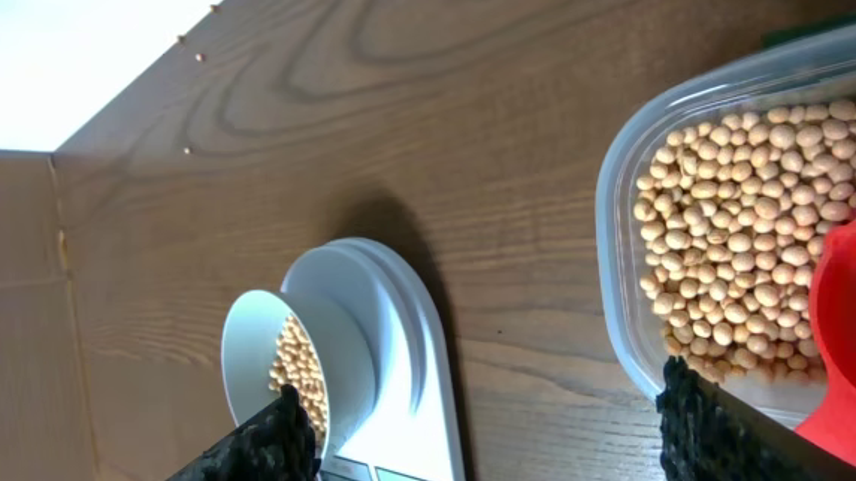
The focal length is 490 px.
[request] How far must I translate sideways so my jaws align with the white bowl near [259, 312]?
[reply] Left: 14.2 centimeters
[request] Find: distance between gripper tips and the scale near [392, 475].
[reply] Roughly 27.3 centimeters
